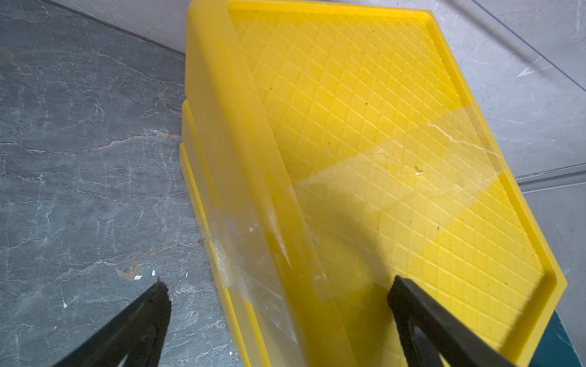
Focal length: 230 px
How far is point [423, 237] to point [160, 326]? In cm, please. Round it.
About 12 cm.
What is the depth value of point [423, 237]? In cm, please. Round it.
About 12 cm.
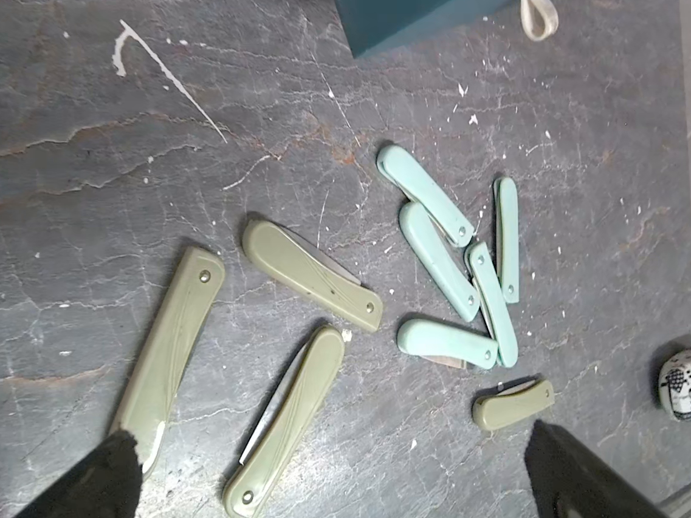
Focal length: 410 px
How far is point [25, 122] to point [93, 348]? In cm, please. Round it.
About 9 cm.
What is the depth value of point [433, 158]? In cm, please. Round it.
About 30 cm.
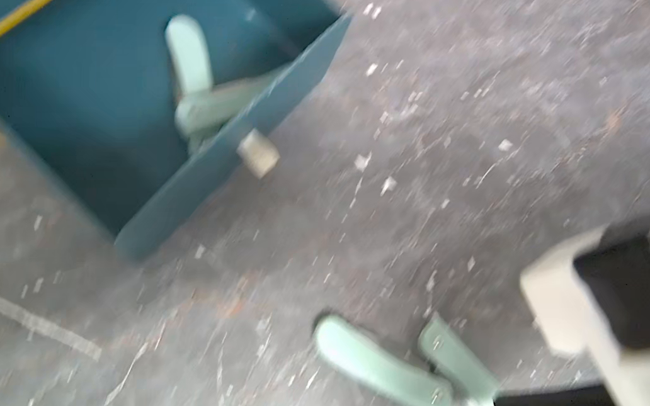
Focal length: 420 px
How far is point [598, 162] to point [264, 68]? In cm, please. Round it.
About 29 cm.
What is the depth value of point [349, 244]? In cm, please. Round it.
About 29 cm.
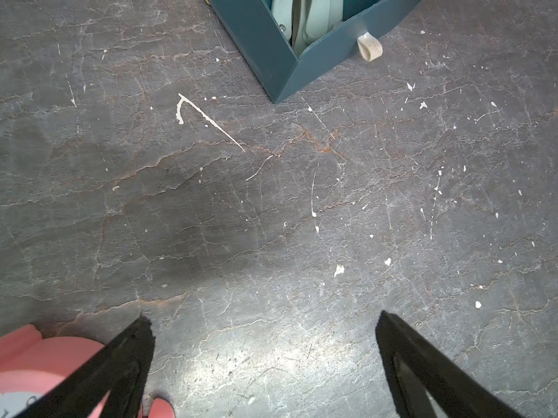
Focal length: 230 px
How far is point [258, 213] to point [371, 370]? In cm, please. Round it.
About 16 cm.
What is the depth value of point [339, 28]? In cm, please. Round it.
About 16 cm.
